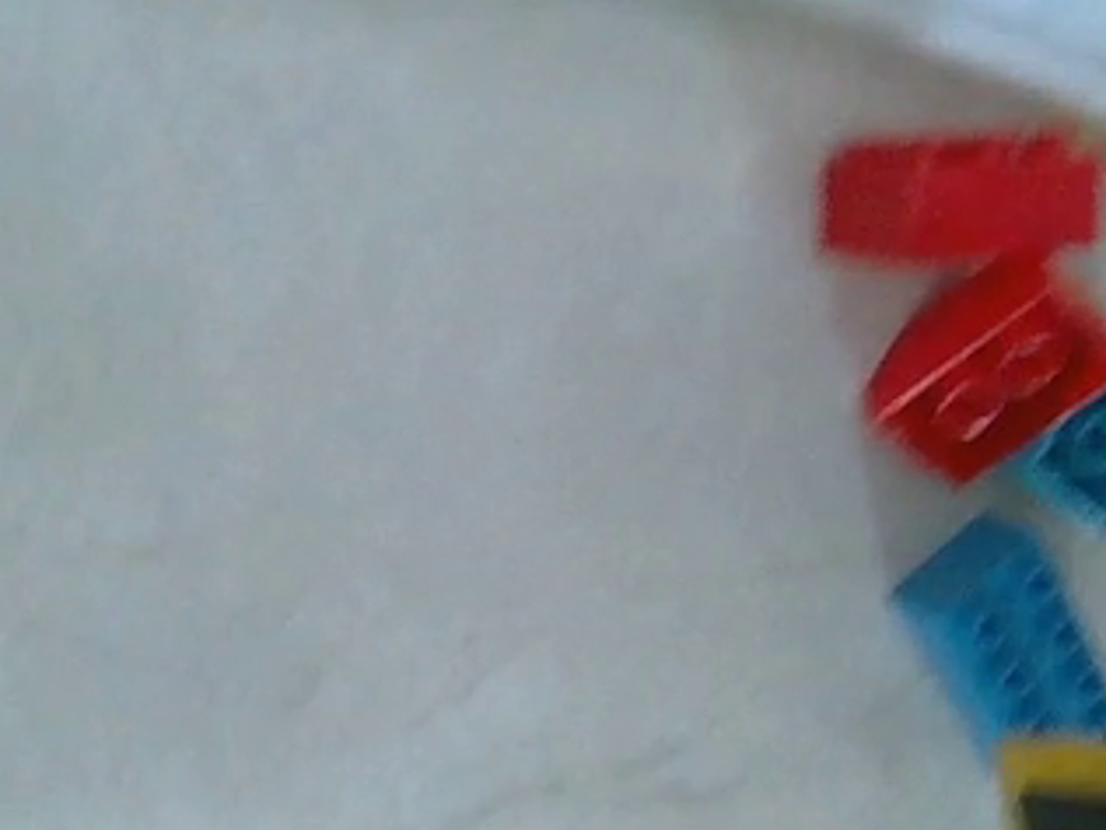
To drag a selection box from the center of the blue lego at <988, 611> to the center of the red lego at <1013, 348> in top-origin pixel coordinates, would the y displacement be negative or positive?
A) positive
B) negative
B) negative
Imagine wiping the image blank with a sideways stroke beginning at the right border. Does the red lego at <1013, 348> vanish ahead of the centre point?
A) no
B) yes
B) yes
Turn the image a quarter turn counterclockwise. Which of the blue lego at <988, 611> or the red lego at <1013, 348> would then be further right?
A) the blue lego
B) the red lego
A) the blue lego
